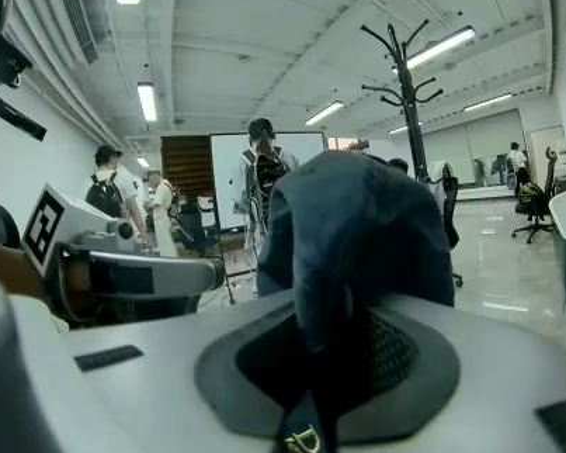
[request] Which of these is closer to the viewer: the stand seen at (x=407, y=80) or the spot at pixel (x=476, y=263)?
[reply] The stand seen at (x=407, y=80).
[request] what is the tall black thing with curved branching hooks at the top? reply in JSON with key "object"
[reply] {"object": "coat rack"}
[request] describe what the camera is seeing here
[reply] A wide-angle view of a bright white office-like room with dark blue fabric hanging close to the camera, several people wearing backpacks, office chairs and a coat rack behind it.
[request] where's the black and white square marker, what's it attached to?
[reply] on the grey device at the left
[request] How far into the scene is the spot at pixel (x=200, y=104), counting from the camera?
[reply] 365 centimeters.
